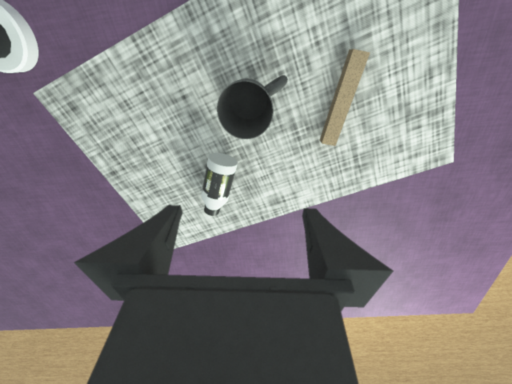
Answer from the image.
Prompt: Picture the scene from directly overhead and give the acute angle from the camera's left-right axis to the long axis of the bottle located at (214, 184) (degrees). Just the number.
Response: 74

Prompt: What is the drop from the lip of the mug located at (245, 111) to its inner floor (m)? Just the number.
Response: 0.081

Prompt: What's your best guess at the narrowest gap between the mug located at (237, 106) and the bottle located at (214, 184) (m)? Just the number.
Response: 0.064

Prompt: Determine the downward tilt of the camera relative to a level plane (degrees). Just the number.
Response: 59

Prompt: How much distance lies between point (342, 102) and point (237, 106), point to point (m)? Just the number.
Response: 0.159

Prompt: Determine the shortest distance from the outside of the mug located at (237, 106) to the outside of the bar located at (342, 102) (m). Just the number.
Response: 0.083

